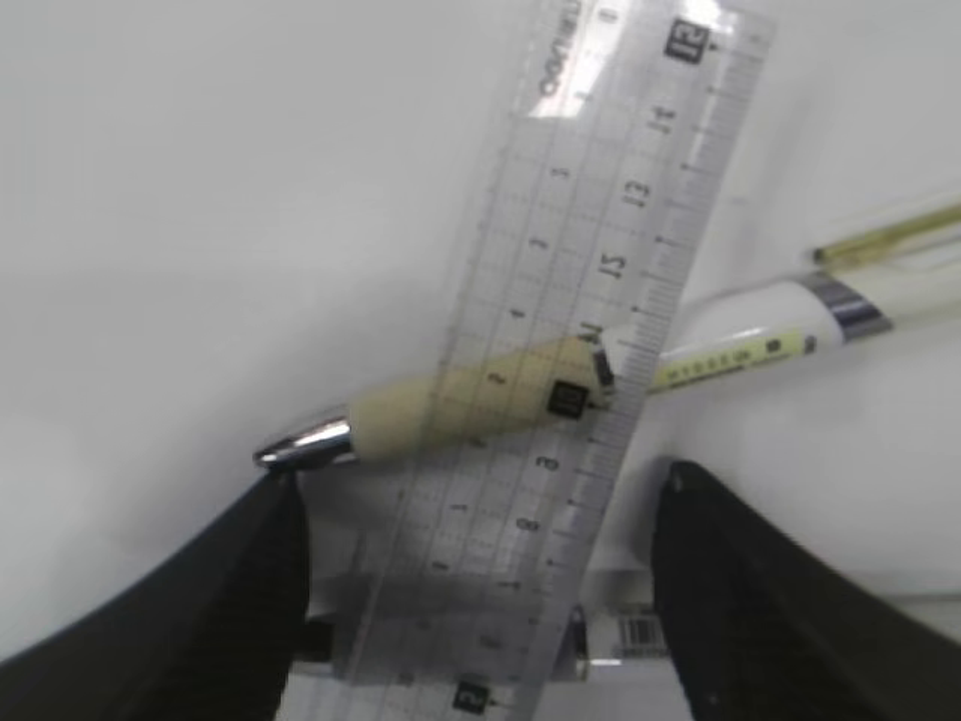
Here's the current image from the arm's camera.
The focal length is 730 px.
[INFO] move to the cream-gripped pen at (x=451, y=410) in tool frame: 0.004 metres left; 0.019 metres up; 0.008 metres back
